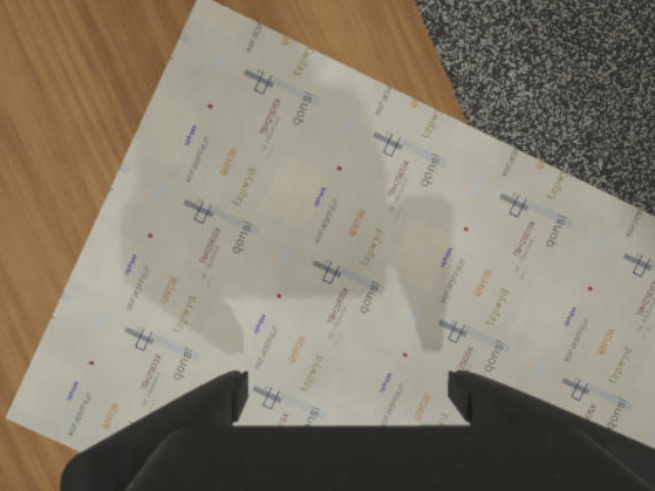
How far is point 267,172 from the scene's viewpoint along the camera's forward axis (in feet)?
0.566

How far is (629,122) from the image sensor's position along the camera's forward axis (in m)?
0.178

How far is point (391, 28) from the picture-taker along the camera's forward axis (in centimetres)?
17.1

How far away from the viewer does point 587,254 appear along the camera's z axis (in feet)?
0.585

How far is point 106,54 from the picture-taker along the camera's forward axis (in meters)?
0.168

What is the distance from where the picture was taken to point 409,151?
0.570ft

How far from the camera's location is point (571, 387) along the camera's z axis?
0.182 meters

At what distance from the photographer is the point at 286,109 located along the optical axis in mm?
171

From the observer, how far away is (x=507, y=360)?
0.180 m

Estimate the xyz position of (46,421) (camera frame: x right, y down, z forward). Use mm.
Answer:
(-129, 80, 176)

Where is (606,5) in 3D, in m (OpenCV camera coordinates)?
(0.126, -0.109, 0.175)
